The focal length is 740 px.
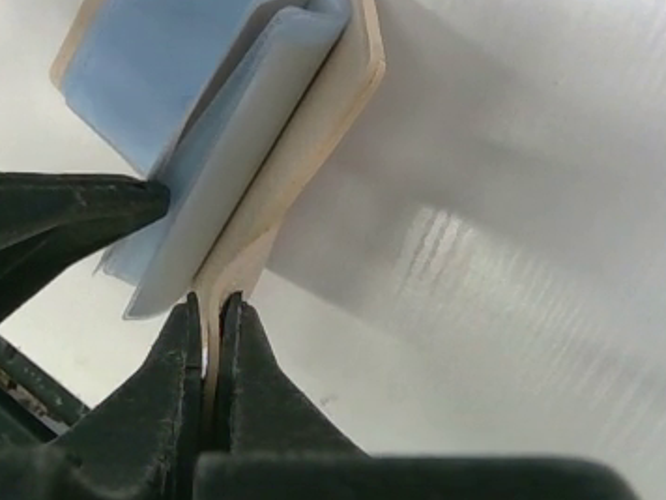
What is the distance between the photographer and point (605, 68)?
0.604 ft

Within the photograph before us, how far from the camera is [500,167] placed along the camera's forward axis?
20.0 centimetres

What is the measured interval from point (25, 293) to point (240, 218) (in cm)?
5.5

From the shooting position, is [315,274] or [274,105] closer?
[274,105]

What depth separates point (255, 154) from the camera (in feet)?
0.58

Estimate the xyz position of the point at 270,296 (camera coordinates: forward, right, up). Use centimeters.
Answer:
(24.2, -2.1, -1.5)

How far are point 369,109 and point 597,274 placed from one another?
7.5cm

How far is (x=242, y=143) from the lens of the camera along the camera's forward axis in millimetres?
170

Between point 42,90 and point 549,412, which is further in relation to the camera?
point 42,90

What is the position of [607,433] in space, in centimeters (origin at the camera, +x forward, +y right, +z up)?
(20.3, 7.1, -4.8)

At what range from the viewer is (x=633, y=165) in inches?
7.33

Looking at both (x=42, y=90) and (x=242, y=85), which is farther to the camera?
(x=42, y=90)

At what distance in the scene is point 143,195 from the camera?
0.550 feet

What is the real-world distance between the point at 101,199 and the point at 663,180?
13.2 cm

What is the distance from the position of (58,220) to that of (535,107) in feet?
0.40

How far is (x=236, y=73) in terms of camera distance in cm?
16.4

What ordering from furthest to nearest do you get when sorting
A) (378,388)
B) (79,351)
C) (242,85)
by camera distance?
1. (79,351)
2. (378,388)
3. (242,85)

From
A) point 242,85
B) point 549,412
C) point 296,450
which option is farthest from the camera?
point 549,412

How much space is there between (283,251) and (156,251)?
0.219ft

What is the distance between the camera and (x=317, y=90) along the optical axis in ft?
0.58

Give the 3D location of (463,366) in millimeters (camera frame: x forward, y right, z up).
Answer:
(217, 37, -33)

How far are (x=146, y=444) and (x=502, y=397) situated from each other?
15.2 centimetres

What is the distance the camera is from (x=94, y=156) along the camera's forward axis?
26.6 cm
